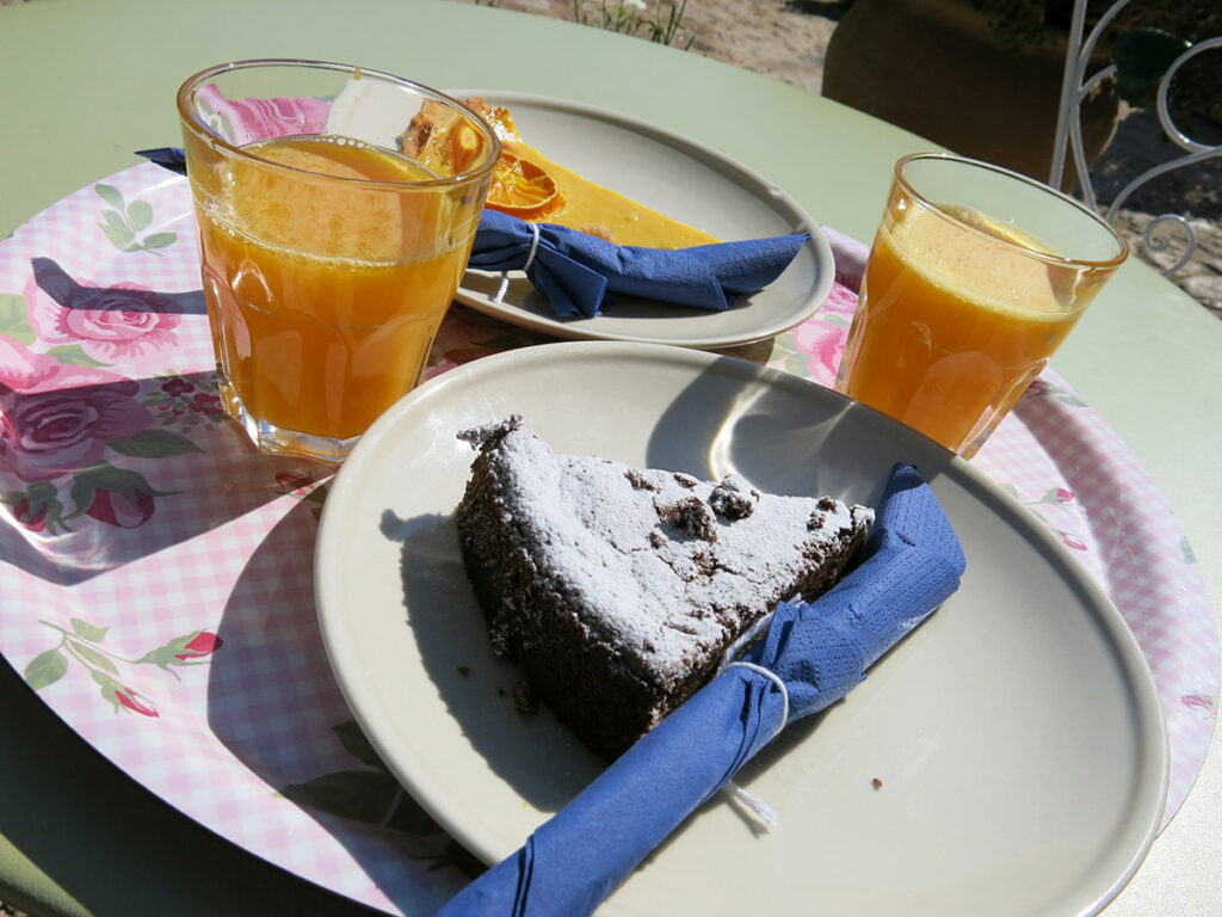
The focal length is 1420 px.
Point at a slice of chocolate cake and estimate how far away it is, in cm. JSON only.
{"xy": [630, 573], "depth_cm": 32.4}
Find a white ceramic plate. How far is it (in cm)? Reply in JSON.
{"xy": [680, 199], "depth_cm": 51.0}
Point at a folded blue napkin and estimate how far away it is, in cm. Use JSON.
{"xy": [606, 264], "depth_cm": 42.4}
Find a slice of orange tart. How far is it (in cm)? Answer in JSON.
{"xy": [542, 183], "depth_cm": 48.2}
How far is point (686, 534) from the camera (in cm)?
33.5
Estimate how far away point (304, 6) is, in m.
0.593
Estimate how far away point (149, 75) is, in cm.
51.3
